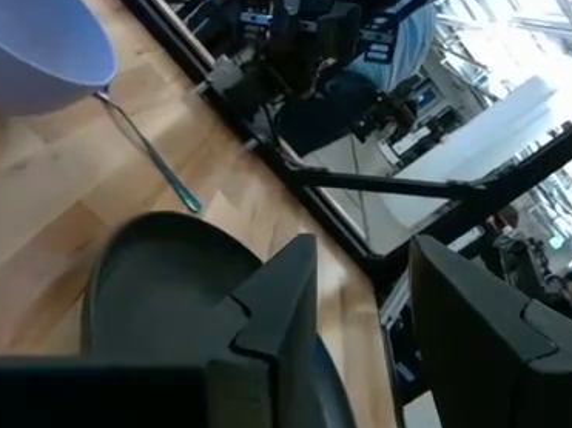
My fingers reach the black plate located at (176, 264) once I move 12.7 centimetres to the left, 14.4 centimetres down and 24.5 centimetres forward.
